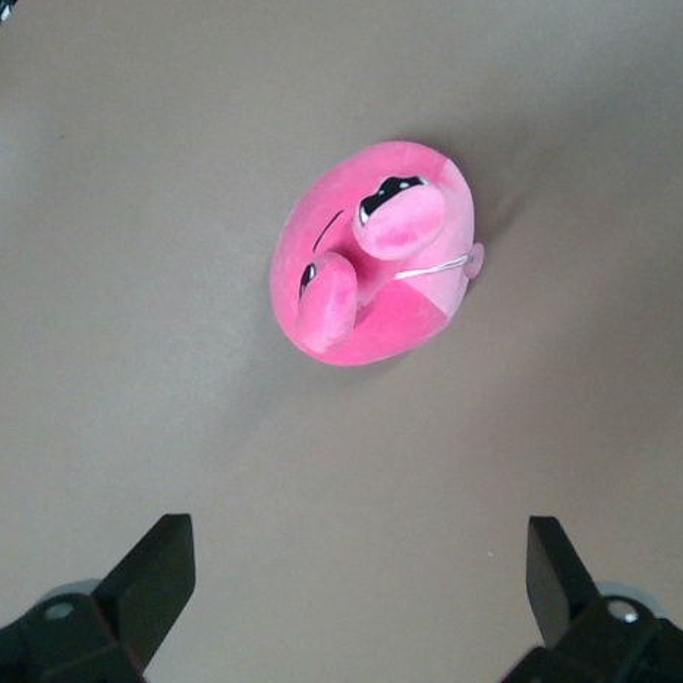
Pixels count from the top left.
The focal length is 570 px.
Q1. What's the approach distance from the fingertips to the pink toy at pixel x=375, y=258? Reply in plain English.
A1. Close to 206mm.

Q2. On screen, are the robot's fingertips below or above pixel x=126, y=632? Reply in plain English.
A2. The robot's fingertips appear above pixel x=126, y=632 in the shot.

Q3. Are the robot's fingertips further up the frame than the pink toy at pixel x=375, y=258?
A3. No.

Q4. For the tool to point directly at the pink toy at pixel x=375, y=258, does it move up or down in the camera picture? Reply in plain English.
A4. Direction: up.

